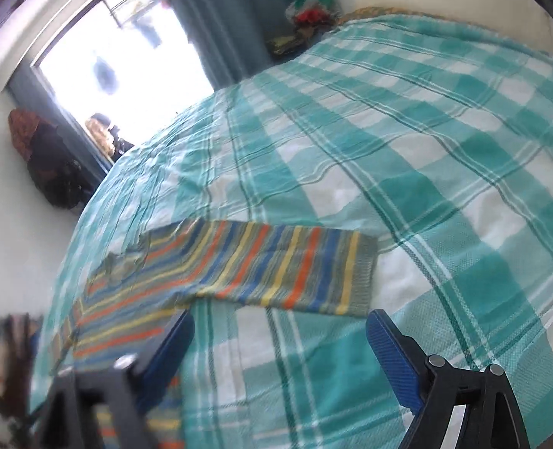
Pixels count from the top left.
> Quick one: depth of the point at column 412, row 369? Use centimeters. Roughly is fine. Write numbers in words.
Six centimetres
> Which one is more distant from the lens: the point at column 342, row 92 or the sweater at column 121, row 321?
The point at column 342, row 92
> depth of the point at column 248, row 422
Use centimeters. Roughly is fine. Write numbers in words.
Seventeen centimetres
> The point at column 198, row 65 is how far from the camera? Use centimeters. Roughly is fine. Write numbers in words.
One hundred ninety-six centimetres
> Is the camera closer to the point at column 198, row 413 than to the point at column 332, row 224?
Yes
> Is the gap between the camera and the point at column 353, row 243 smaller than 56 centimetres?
Yes
